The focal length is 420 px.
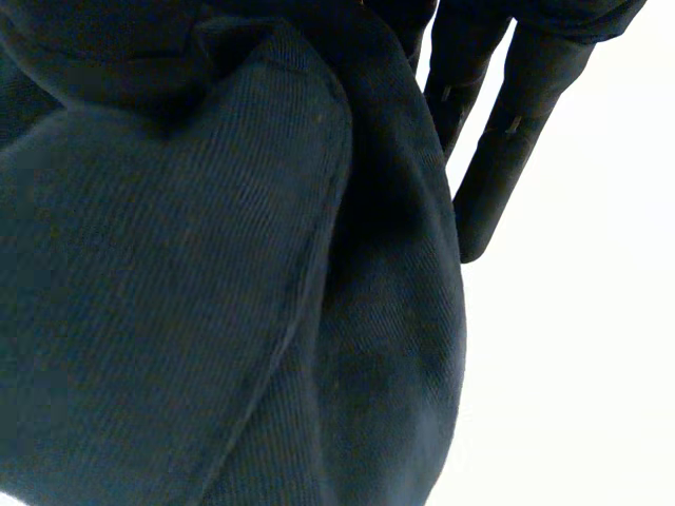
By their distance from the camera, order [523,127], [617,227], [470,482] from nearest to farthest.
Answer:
[523,127] → [470,482] → [617,227]

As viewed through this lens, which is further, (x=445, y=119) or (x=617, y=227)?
(x=617, y=227)

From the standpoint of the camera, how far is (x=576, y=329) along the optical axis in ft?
1.652

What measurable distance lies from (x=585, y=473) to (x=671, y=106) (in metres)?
0.496

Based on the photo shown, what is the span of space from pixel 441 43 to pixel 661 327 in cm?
55.3

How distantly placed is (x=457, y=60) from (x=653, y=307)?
21.39 inches

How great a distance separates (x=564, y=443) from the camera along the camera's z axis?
1.523 feet

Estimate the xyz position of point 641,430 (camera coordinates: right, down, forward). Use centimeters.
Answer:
(35.0, 20.6, 46.8)

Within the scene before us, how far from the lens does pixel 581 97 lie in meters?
0.581

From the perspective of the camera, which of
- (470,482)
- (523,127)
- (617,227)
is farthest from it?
(617,227)

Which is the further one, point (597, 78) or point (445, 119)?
point (597, 78)

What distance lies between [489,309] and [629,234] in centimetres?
21.9

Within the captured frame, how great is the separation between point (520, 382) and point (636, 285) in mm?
201

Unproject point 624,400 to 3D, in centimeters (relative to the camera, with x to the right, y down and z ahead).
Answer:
(33.9, 17.5, 47.9)

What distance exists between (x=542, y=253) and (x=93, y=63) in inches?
22.23

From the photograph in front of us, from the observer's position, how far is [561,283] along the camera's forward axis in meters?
0.521

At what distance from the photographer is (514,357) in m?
0.494

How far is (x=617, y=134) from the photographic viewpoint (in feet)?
1.874

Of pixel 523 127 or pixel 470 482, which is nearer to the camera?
pixel 523 127

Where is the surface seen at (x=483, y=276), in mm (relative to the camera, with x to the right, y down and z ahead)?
(189, 34, 524)

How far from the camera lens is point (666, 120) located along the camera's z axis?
56.9 centimetres

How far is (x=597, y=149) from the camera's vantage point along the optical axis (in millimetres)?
571

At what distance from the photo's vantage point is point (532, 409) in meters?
0.475
